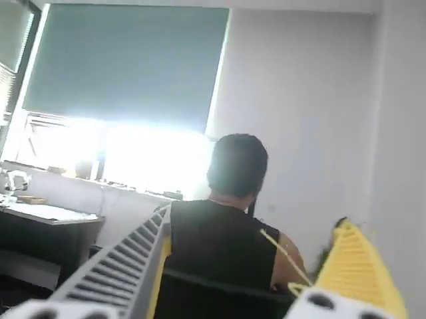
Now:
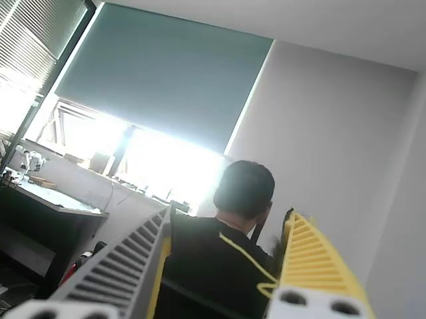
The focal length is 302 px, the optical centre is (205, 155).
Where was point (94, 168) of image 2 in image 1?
[81, 175]
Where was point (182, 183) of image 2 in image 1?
[170, 171]
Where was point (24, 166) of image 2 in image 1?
[8, 187]
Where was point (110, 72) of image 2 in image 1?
[73, 75]
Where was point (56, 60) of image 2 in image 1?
[15, 73]
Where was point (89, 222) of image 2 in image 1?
[87, 229]
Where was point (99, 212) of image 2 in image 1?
[95, 217]
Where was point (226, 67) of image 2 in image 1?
[189, 47]
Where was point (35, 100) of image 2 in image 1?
[4, 119]
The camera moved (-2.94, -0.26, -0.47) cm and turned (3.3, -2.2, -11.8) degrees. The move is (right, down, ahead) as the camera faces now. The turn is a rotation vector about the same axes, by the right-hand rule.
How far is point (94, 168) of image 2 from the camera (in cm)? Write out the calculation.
Same point in image 1: (81, 175)
Lens distortion: small
Without the rotation = (81, 175) rotated by (-3.3, 2.2, 11.8) degrees = (91, 168)
Disparity in x = 91 - 94 = -3 px, too small to triangulate
Estimated depth ≈ 212.3 cm
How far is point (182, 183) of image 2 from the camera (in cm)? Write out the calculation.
Same point in image 1: (170, 171)
Lens distortion: small
Without the rotation = (170, 171) rotated by (-3.3, 2.2, 11.8) degrees = (177, 182)
Disparity in x = 177 - 182 = -5 px, too small to triangulate
Estimated depth ≈ 194.7 cm
